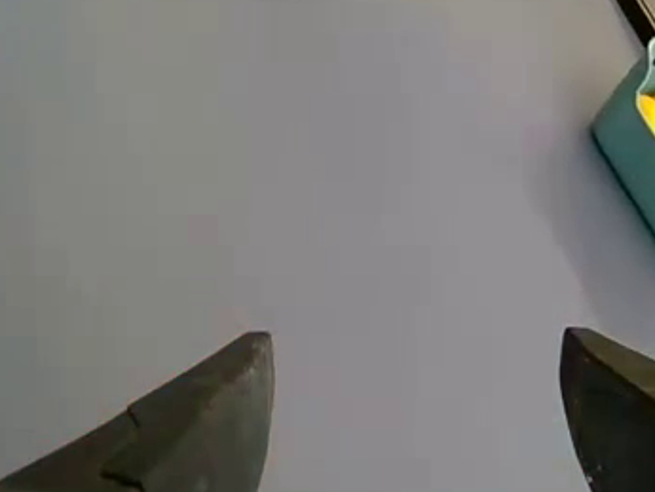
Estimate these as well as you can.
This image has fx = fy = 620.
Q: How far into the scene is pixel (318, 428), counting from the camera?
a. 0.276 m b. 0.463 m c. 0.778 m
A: a
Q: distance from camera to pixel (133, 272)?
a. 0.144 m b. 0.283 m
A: b
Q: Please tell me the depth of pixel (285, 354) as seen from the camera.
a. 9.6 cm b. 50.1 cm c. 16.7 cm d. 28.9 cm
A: d
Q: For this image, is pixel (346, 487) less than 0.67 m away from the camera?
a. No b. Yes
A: b
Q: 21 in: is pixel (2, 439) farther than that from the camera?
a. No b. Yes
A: a
